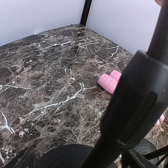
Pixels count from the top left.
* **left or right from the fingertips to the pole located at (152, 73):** Right
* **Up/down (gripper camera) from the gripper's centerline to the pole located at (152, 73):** Up
